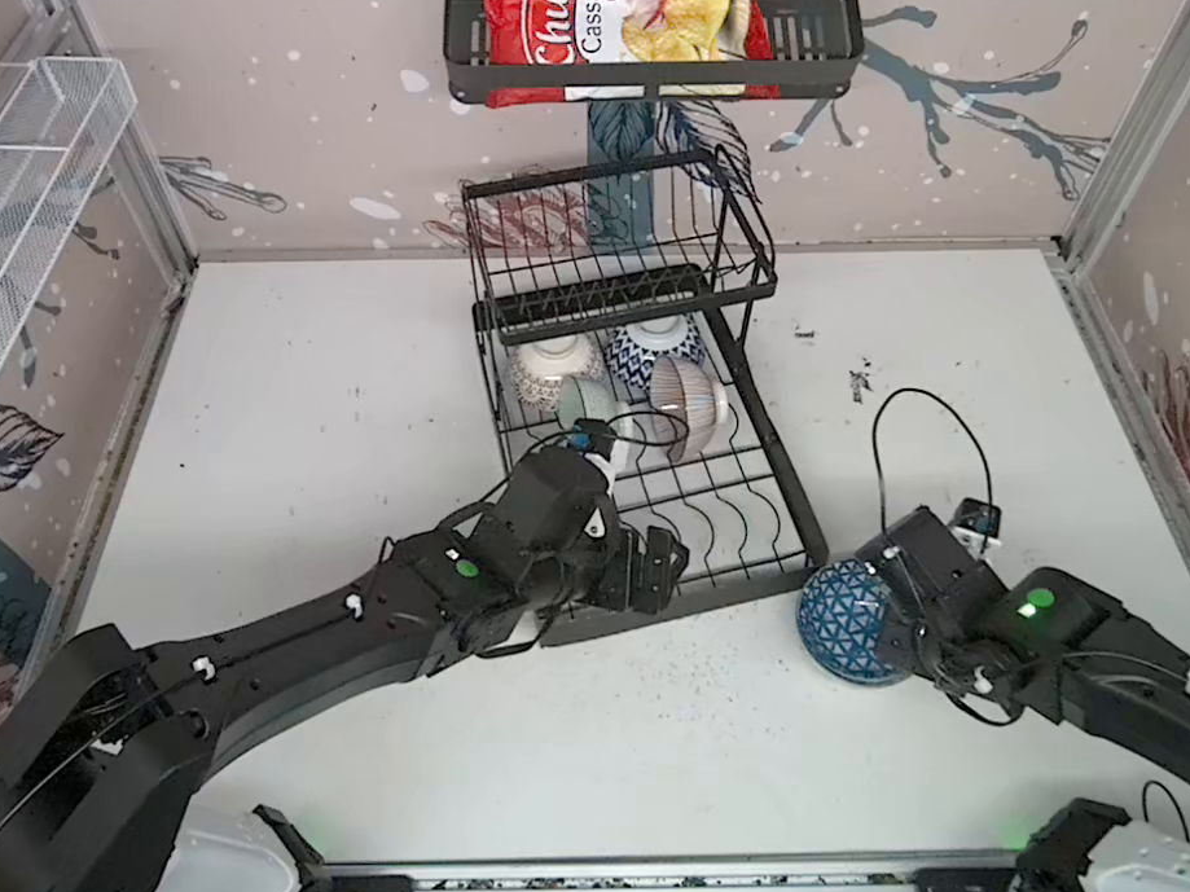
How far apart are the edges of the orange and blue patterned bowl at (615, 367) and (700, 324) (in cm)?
10.9
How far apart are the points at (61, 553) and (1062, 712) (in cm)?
96.1
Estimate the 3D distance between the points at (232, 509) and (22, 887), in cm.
59.3
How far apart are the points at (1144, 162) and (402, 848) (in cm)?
110.6
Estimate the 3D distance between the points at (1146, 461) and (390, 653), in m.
0.89
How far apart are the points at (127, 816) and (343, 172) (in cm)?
88.4
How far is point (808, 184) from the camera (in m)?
1.21
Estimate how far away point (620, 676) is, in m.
0.88
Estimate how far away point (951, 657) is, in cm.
62.3
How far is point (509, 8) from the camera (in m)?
0.90
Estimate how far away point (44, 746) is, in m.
0.44
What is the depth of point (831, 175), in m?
1.20
